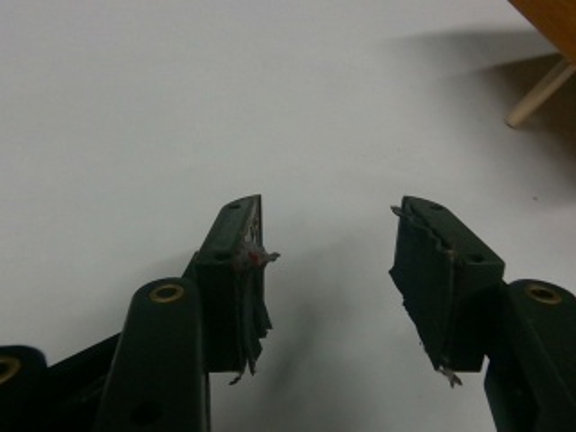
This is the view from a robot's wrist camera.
Estimate how far from the lens the pale strut is. [cm]
Answer: That's 17.6 centimetres.
